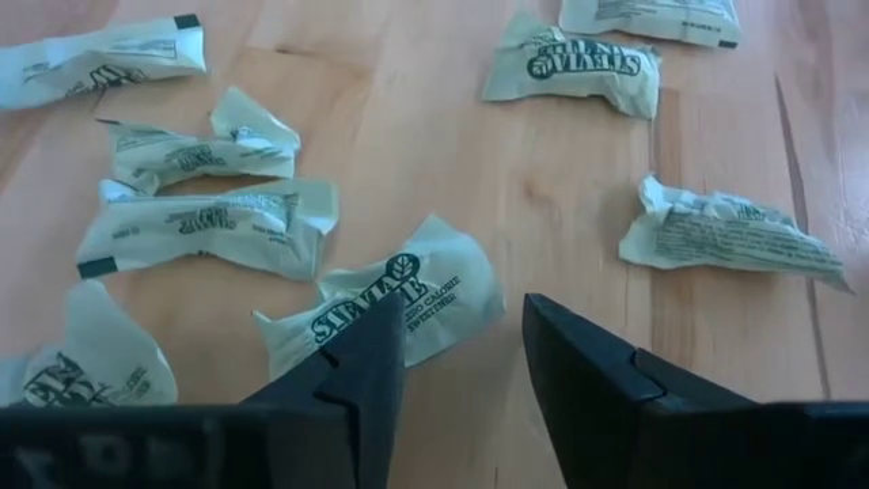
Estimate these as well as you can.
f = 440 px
Q: How far must I translate sideways so my jaws align with the crumpled packet at [433, 277]? Use a full sentence.
A: To line the gripper up with the crumpled packet at [433, 277], it needs to move 0.4 inches left.
Q: wrist camera vertical offset from the tool axis to the crumpled packet at [433, 277]
Use a full sentence.
A: In the gripper's frame, the crumpled packet at [433, 277] sits relative to its pointing line, up or down, at 0.3 inches up.
Q: what depth is the crumpled packet at [433, 277] at
Use a full sentence.
A: From where the picture was taken, the crumpled packet at [433, 277] is about 4.3 inches away.
